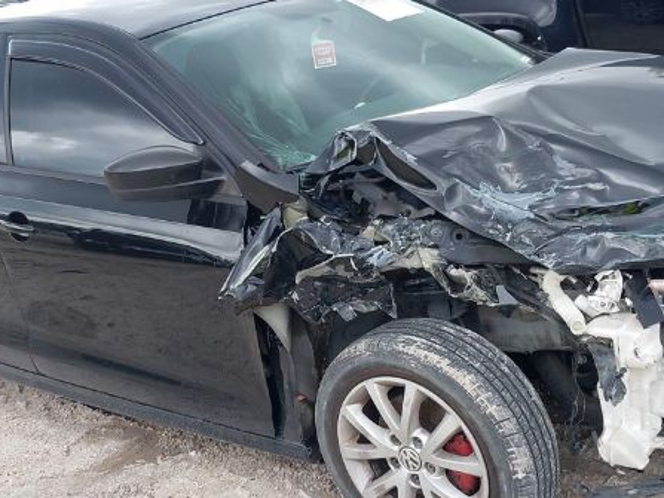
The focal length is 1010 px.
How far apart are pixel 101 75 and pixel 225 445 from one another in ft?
4.88

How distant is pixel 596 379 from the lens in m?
2.95

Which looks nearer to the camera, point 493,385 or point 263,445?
point 493,385

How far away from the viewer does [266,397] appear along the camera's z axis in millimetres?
3272

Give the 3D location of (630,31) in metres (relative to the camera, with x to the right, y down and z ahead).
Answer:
(2.00, -1.45, 6.81)

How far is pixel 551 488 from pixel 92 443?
2.10 meters

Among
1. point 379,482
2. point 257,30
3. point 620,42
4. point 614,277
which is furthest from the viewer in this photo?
point 620,42

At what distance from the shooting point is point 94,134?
142 inches

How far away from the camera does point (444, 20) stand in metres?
4.41

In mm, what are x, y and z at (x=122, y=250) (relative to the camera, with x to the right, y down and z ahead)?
(-715, 6, 3460)

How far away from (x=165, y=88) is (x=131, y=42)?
27 centimetres

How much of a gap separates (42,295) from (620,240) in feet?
7.36

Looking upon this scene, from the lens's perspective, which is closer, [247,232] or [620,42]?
[247,232]

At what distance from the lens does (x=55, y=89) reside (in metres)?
3.73

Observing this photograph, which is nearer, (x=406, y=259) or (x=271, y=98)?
(x=406, y=259)

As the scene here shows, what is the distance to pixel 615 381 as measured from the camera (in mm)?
2653

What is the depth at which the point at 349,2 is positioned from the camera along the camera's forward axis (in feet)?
13.6

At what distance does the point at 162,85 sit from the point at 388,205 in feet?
3.14

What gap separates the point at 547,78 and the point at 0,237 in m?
2.12

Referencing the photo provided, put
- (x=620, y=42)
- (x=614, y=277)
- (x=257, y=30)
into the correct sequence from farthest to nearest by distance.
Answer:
(x=620, y=42)
(x=257, y=30)
(x=614, y=277)

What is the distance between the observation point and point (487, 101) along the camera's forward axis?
10.9 feet

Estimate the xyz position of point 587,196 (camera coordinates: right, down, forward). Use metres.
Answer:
(0.69, -0.14, 2.74)

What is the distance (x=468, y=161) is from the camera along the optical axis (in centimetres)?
292
